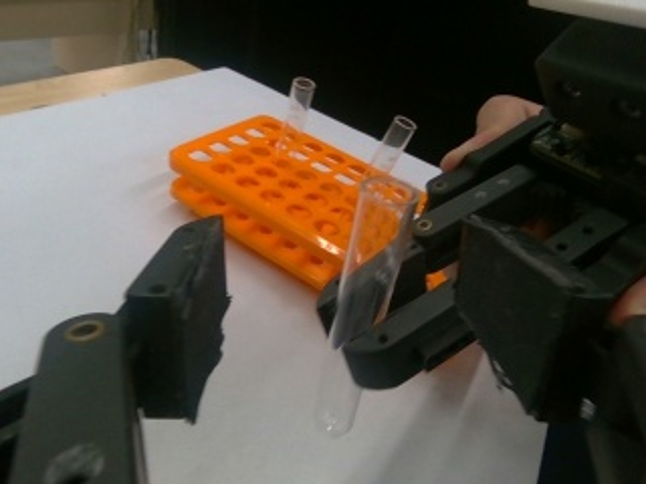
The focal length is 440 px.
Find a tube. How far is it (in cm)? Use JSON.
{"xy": [380, 236], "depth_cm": 10.4}
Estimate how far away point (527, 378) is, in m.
0.078
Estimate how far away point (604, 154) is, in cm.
14.4
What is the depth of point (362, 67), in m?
1.143
